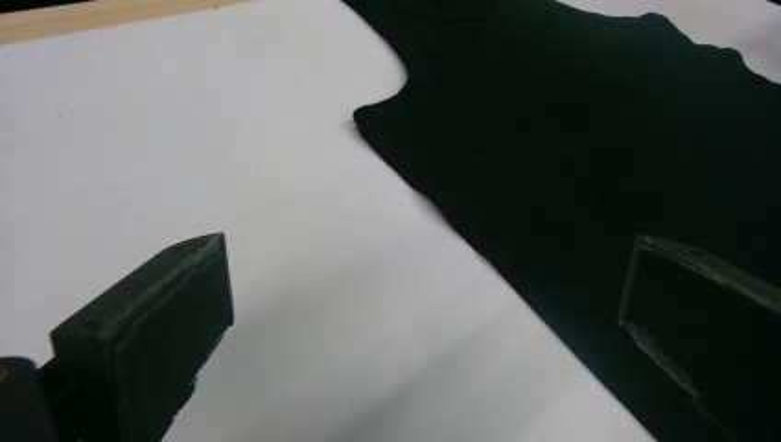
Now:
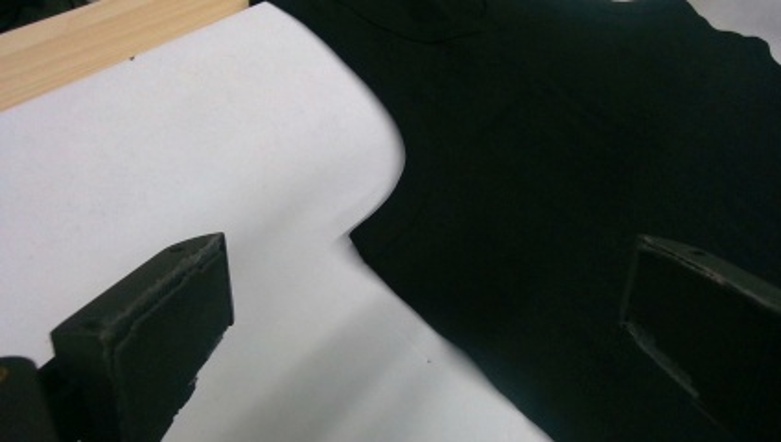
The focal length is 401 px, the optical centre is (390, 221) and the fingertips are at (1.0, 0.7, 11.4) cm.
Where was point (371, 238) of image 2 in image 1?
[369, 116]
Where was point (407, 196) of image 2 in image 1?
[405, 100]
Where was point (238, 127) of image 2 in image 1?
[283, 52]
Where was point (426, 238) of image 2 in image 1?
[414, 126]
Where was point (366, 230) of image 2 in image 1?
[366, 111]
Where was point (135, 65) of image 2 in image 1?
[216, 12]
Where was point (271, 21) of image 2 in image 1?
[323, 0]
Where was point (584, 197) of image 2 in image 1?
[552, 123]
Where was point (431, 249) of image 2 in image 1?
[417, 133]
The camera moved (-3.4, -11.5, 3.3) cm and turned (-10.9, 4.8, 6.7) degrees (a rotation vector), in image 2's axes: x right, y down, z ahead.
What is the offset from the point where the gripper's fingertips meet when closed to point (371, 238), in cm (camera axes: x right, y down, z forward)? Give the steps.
Match in image 1: (369, 116)
Lens distortion: small
Corrected for the turn = (369, 116) rotated by (10.9, -4.8, -6.7) degrees = (314, 33)
Parallax in y = 33 - 238 = -205 px
Pixels from centre = 33 - 221 = -188 px
Depth = (focal length * move down - pixels from centre * move ahead) / parallax = (401 * (-11.5) - (-188) * 3.3) / (-205) = (-4611.5 - (-620.4)) / (-205) = -3991.1 / (-205) = 19.5 cm
Right of the camera = (x - centre x) * depth / focal length = (371 - 390) * 19.5 / 401 = -0.9 cm
Down from the camera = (y - centre y) * depth / focal length = (238 - 221) * 19.5 / 401 = 0.8 cm
Offset = (right, down, depth) - fingertips = (-0.9, 0.8, 19.5) - (1.0, 0.7, 11.4) = (-1.9, 0.1, 8.1) cm
Between the fingers? no
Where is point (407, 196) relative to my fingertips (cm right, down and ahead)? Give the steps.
Match in image 1: (405, 100)
Lens distortion: small
Corrected for the turn = (405, 100) rotated by (10.9, -4.8, -6.7) degrees = (351, 11)
Parallax in y = 11 - 196 = -185 px
Pixels from centre = 11 - 221 = -210 px
Depth = (focal length * move down - pixels from centre * move ahead) / parallax = (401 * (-11.5) - (-210) * 3.3) / (-185) = (-4611.5 - (-693)) / (-185) = -3918.5 / (-185) = 21.2 cm
Right of the camera = (x - centre x) * depth / focal length = (407 - 390) * 21.2 / 401 = 0.9 cm
Down from the camera = (y - centre y) * depth / focal length = (196 - 221) * 21.2 / 401 = -1.3 cm
Offset = (right, down, depth) - fingertips = (0.9, -1.3, 21.2) - (1.0, 0.7, 11.4) = (-0.1, -2.0, 9.8) cm
Between the fingers? no
